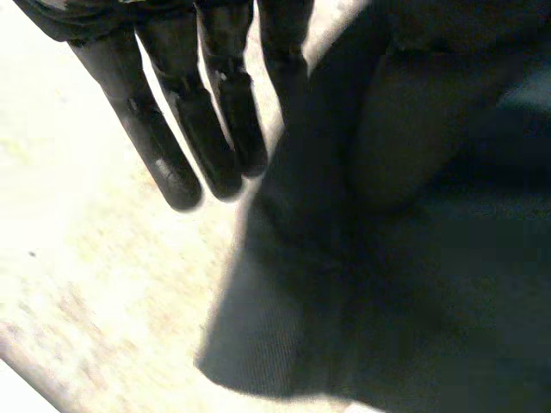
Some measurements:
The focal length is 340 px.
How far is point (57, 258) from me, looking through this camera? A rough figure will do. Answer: Approximately 47 cm
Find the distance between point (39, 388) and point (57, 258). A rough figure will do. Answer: Approximately 18 cm
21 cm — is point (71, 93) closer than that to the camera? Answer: No
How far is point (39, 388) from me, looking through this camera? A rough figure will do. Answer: Approximately 45 cm
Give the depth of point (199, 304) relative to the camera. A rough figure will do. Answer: Approximately 46 cm
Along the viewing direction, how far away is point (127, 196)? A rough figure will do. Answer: Approximately 47 cm
